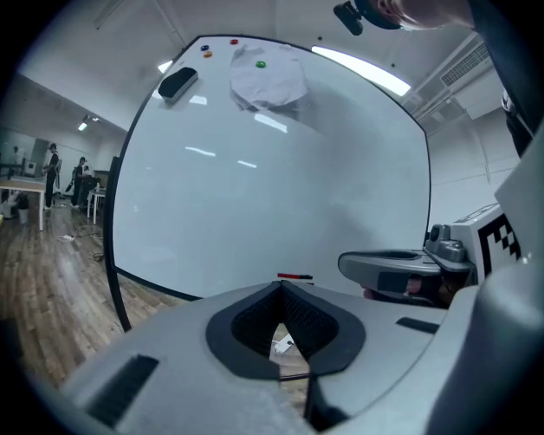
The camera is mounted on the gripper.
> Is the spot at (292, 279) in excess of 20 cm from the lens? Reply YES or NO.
YES
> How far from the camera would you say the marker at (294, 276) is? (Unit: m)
I'd estimate 0.314 m.
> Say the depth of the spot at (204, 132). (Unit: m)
I'd say 0.259 m.
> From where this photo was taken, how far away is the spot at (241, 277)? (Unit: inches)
11.7 in from the camera.
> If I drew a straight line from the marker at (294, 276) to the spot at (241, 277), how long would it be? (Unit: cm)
It's about 13.4 cm.
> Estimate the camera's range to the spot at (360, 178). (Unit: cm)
Around 32.1 cm.
